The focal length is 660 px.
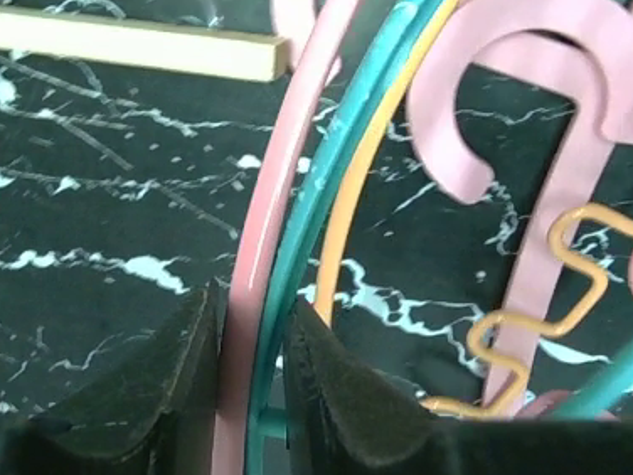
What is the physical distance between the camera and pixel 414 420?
81mm

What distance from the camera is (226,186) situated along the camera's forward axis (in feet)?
0.879

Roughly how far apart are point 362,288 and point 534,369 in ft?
0.254

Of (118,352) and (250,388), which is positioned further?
(118,352)

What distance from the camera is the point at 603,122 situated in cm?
22.9

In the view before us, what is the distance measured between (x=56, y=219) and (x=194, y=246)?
0.065m

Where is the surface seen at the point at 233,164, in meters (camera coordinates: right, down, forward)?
(-0.034, -0.029, 0.264)

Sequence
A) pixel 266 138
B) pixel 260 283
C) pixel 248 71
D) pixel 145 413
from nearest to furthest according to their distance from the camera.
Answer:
pixel 145 413 → pixel 260 283 → pixel 248 71 → pixel 266 138

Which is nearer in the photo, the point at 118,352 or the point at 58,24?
the point at 58,24

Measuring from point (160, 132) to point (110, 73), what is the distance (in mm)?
31

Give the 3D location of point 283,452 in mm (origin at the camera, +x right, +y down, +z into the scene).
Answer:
(-16, 102, 314)

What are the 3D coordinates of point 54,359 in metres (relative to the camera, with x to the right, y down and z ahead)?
(-0.128, 0.060, 0.315)

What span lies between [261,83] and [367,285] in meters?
0.092

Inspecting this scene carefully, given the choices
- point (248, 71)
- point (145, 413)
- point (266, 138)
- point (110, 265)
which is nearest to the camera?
point (145, 413)

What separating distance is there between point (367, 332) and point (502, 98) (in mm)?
109

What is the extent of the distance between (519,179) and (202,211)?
0.125 metres

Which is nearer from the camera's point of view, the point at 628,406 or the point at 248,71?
the point at 248,71

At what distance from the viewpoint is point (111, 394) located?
8.6 cm

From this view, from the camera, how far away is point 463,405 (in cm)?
27.4

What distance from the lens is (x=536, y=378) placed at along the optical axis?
0.280 metres

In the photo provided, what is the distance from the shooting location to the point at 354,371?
98 millimetres

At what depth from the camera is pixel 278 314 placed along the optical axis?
0.133 meters

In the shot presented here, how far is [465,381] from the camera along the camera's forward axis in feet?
0.935
